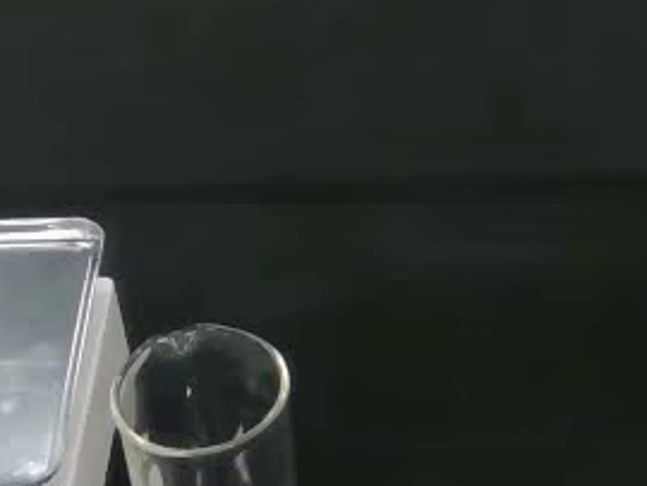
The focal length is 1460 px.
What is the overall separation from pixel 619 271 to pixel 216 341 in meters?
0.240

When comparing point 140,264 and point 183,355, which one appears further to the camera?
point 140,264

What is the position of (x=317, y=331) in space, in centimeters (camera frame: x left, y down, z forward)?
(0.3, 4.3, 71.4)

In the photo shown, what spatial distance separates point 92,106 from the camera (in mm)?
860

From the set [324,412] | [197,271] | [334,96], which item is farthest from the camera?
[334,96]

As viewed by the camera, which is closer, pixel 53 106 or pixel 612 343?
pixel 612 343

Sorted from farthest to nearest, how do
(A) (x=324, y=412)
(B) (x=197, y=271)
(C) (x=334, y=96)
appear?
1. (C) (x=334, y=96)
2. (B) (x=197, y=271)
3. (A) (x=324, y=412)

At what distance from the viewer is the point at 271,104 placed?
2.808 ft

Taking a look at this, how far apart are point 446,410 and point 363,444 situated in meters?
0.043

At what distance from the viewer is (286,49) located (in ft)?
2.936

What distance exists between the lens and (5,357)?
614mm

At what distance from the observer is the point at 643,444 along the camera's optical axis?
65.1 cm

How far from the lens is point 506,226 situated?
767 millimetres

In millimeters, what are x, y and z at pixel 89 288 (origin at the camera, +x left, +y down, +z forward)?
(101, 20, 641)

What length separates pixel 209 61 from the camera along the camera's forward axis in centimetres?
89.0

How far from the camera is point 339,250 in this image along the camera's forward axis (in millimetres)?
759

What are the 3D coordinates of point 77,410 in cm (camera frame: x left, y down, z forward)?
(10.0, 6.9, 60.6)

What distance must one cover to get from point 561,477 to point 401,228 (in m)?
0.182

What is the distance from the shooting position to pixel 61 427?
0.581 metres

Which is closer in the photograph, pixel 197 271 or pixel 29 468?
pixel 29 468

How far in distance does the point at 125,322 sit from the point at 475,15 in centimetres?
32.3

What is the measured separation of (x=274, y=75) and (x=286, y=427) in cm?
35.6

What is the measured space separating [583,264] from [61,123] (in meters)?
0.312
